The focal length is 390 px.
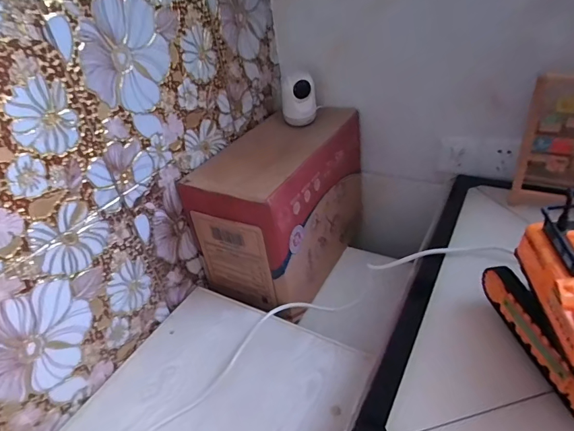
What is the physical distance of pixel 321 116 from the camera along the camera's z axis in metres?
0.867

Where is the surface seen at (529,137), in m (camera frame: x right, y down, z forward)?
(0.413, -0.134, 0.668)

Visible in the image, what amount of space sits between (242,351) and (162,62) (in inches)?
18.97

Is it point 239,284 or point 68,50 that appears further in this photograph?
point 239,284

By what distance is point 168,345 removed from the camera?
2.241ft

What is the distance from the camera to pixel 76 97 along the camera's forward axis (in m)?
0.515

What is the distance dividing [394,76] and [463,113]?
0.197 m

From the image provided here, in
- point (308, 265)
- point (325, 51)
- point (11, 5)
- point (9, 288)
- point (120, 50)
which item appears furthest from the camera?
point (325, 51)

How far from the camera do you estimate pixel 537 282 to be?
0.448m

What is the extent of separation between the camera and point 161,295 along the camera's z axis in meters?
0.717

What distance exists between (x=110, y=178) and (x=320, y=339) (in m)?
0.418

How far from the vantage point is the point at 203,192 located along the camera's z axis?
66.7 cm

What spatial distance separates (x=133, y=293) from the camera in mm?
659

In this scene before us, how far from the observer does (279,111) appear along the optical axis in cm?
89.7

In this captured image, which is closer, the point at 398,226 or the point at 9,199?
the point at 9,199

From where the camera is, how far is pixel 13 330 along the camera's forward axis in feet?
1.645

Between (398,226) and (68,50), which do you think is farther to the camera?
(398,226)

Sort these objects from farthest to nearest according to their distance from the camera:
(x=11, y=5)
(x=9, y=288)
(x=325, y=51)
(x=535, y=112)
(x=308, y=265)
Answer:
(x=325, y=51), (x=308, y=265), (x=535, y=112), (x=9, y=288), (x=11, y=5)

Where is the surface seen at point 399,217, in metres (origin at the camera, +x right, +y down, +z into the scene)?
(0.295, 0.004, 1.026)

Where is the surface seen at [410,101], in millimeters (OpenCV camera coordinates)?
(293, -270, 928)

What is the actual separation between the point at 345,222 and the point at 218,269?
32.0 cm

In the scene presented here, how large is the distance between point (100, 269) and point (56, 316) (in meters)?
0.086

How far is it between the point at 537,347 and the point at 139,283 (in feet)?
1.904
